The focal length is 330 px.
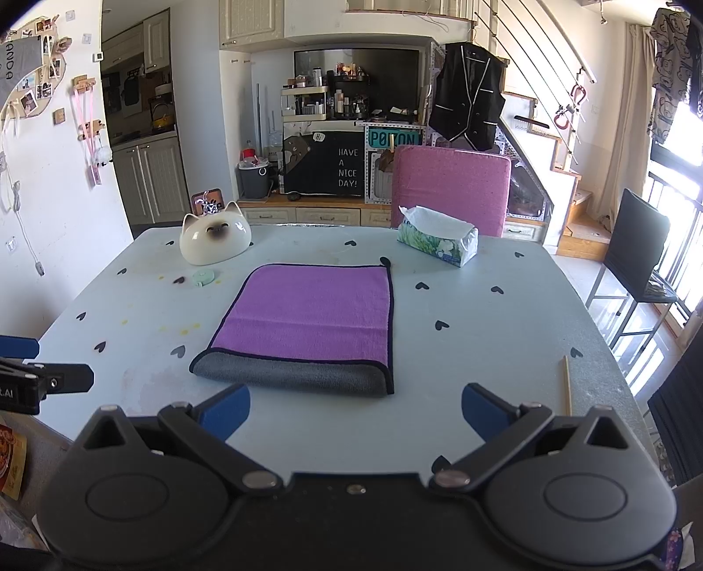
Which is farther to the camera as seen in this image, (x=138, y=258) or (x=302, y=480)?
(x=138, y=258)

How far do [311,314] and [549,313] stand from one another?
1.499 feet

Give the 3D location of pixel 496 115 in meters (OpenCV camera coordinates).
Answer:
(0.876, -1.199, 1.693)

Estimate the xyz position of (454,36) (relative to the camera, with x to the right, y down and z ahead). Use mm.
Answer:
(593, -1642, 1436)

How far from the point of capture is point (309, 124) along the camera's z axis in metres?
2.027

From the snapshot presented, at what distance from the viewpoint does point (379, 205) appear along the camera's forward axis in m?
2.257

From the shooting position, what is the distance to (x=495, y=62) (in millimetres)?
1475

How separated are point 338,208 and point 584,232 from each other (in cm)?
202.5

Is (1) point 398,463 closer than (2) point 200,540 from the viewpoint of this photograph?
No

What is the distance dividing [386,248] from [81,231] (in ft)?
4.180

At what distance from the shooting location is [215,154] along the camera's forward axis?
2.102 meters

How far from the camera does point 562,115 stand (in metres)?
1.643

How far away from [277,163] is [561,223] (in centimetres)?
229.8

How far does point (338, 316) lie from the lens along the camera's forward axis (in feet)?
1.821

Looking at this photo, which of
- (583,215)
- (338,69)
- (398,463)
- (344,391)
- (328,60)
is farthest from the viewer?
(583,215)

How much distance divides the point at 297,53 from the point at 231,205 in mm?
2113

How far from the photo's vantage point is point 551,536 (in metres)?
0.037

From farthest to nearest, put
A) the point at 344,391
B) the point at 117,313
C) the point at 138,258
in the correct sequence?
the point at 138,258 > the point at 117,313 > the point at 344,391

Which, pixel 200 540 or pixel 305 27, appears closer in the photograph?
pixel 200 540

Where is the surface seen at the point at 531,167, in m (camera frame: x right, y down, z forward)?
(1.216, -0.959, 1.916)

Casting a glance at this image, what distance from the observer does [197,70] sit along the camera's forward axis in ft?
5.475

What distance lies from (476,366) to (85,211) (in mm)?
1523

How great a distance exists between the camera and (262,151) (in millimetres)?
2449
